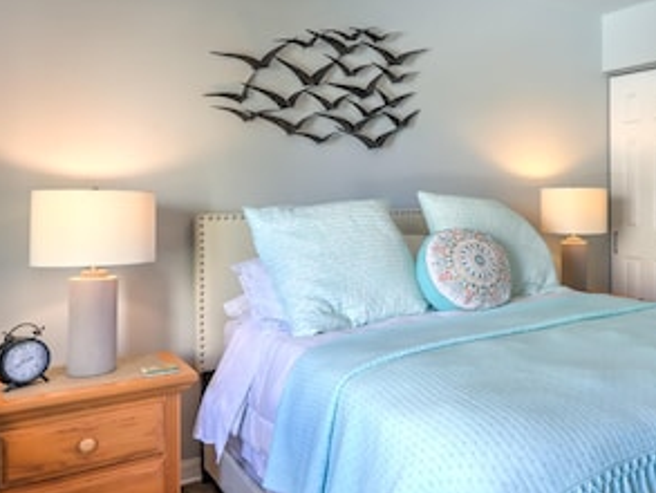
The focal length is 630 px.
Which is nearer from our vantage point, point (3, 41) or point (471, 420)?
point (471, 420)

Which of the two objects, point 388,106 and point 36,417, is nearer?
point 36,417

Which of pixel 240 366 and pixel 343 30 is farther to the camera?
pixel 343 30

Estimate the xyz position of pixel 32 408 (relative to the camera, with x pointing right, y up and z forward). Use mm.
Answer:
(-824, -467, 2141)

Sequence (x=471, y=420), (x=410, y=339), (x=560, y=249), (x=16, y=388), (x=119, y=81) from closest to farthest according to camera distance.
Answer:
(x=471, y=420) < (x=410, y=339) < (x=16, y=388) < (x=119, y=81) < (x=560, y=249)

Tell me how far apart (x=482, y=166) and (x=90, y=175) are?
1.90m

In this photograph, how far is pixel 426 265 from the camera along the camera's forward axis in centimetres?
242

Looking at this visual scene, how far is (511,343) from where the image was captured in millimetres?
1788

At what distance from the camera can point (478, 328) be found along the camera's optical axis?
2.00m

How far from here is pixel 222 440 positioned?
7.70 ft

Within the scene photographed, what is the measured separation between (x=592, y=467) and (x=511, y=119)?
8.78ft

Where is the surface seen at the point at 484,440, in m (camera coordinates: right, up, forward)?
(0.31, -0.37, 1.19)

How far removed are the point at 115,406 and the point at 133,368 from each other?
200mm

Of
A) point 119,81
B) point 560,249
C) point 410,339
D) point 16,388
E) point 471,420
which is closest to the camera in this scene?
point 471,420

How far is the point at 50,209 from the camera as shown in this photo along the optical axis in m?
2.22

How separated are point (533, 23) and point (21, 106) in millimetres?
2595

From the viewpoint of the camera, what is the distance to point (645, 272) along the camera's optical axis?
3556 millimetres

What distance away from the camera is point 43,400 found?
216 centimetres

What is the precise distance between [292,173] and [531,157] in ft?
4.85

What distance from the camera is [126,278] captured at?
9.01 ft

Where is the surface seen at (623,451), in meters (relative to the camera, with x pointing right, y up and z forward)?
(0.58, -0.41, 1.16)

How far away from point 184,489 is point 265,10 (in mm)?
2062

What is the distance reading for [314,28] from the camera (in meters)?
2.98
